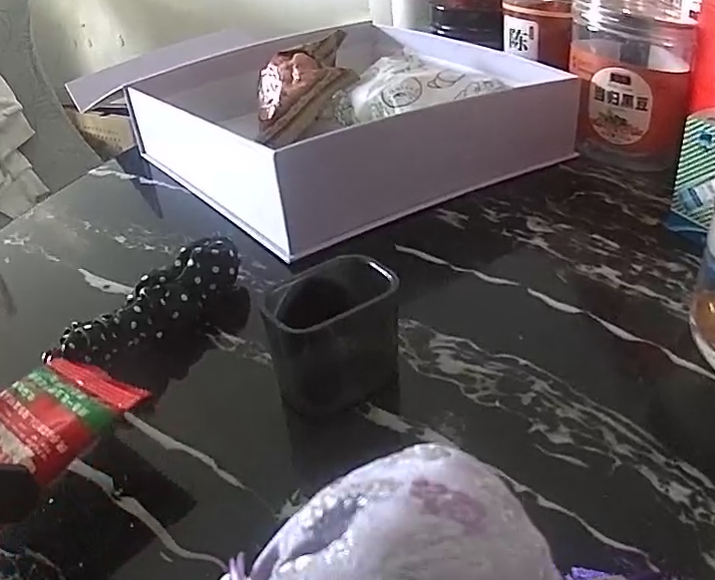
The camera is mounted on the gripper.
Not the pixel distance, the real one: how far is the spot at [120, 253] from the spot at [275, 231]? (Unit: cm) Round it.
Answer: 10 centimeters
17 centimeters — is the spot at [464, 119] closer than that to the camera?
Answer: no
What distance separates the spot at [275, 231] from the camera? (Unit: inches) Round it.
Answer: The camera is 12 inches from the spot at [275, 231].
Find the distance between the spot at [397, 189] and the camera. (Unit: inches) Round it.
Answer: About 13 inches.
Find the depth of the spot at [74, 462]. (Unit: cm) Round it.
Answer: That's 21 centimeters.
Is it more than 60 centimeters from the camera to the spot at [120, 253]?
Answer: no
